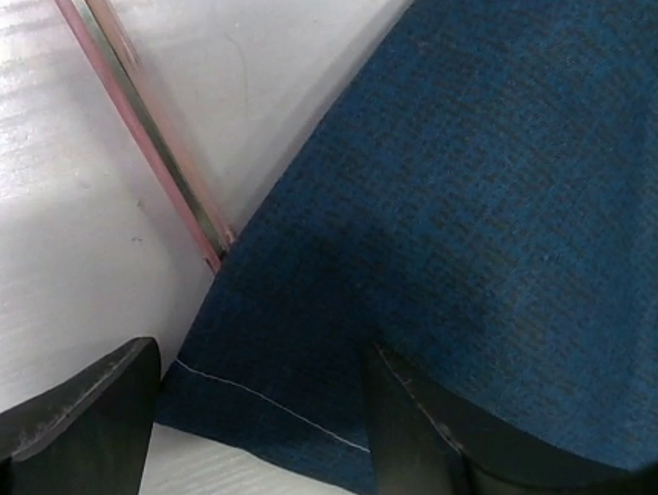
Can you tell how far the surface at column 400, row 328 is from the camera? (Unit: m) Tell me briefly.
Estimated at 0.157 m.

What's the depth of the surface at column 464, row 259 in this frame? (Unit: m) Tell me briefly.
It's about 0.155 m away.

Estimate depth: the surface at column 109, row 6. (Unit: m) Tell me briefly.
Maybe 0.125 m.

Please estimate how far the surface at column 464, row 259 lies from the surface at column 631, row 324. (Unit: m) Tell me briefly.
Approximately 0.067 m.

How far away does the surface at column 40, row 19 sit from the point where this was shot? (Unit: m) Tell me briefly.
Roughly 0.120 m.

